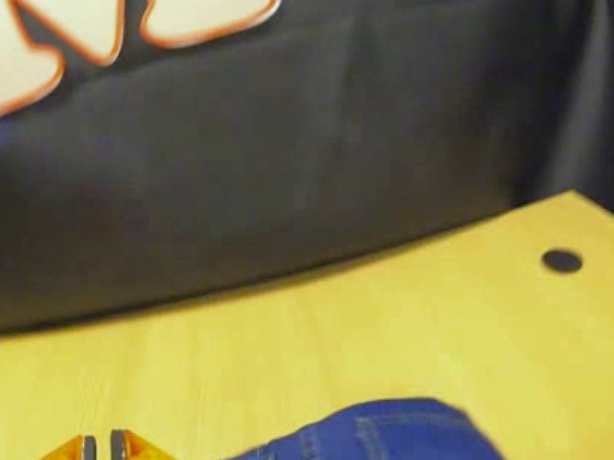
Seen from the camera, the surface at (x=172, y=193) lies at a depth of 40.7 cm.
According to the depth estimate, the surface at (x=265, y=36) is 36.5 cm from the camera.
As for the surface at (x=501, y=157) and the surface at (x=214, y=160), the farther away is the surface at (x=501, y=157).
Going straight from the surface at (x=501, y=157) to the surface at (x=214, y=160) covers 32.1 cm.
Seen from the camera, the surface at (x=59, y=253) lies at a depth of 40.0 cm.
